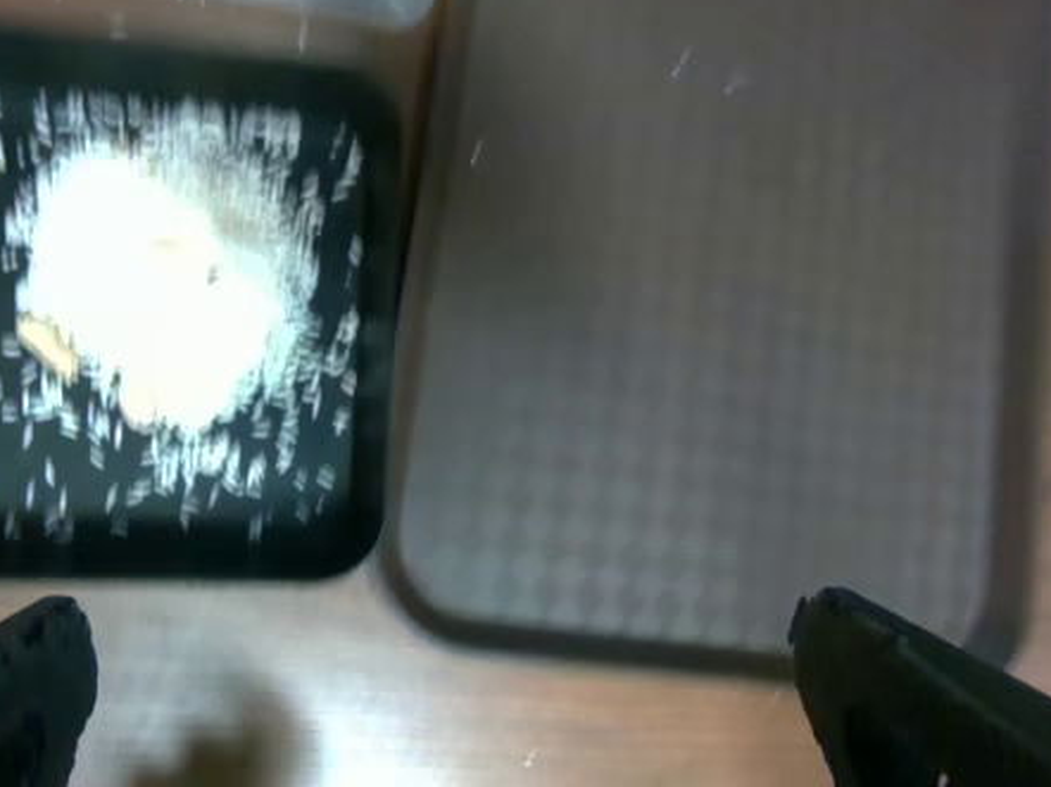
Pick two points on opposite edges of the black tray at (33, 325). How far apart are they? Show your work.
Physical size ≈ 20.4 cm
Opposite edges: (31, 573), (37, 36)
Apparent size = √((37 - 31)² + (573 - 36)²) = 537 px
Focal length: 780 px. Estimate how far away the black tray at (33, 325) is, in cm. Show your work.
Depth = focal length × physical size / apparent size = 780 × 20.4 / 537 = 29.6 cm
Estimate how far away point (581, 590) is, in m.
0.316
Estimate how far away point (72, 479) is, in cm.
28.3
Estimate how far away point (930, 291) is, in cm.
36.1
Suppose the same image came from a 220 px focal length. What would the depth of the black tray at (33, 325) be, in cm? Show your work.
Depth = focal length × physical size / apparent size = 220 × 20.4 / 537 = 8.4 cm
